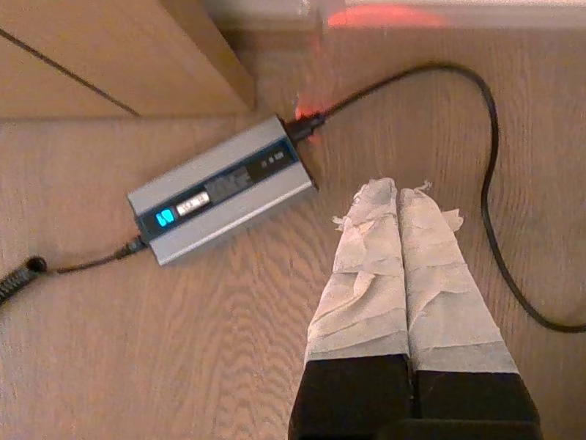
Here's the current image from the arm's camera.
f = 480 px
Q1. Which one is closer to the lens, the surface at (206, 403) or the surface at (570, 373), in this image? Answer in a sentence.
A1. That's the surface at (570, 373).

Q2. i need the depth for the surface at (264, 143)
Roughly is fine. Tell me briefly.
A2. Close to 60 cm.

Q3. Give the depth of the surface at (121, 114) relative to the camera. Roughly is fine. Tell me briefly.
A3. Roughly 65 cm.

